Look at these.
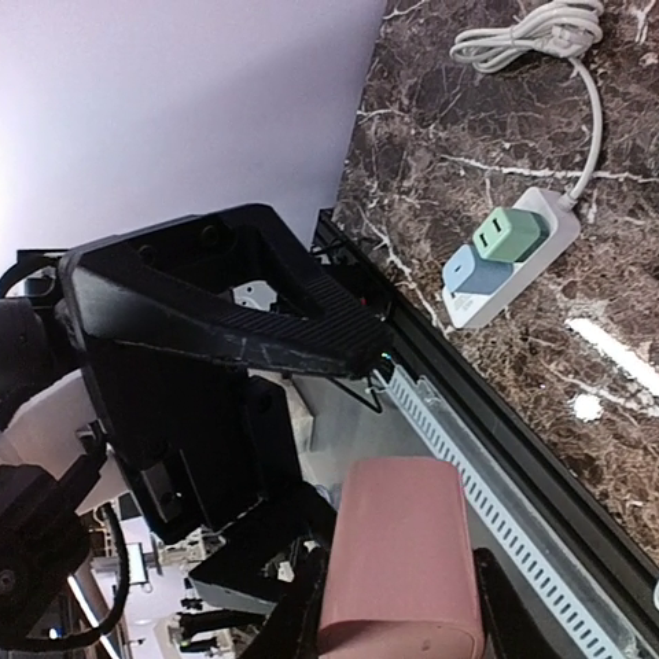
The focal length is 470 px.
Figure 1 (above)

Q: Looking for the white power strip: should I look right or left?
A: right
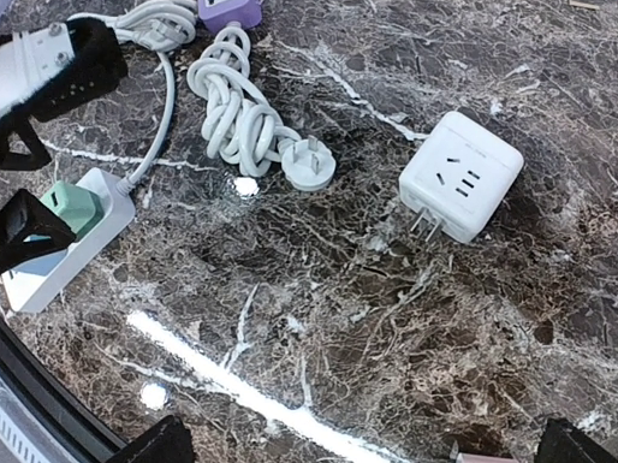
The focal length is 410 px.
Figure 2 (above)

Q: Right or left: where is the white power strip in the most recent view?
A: left
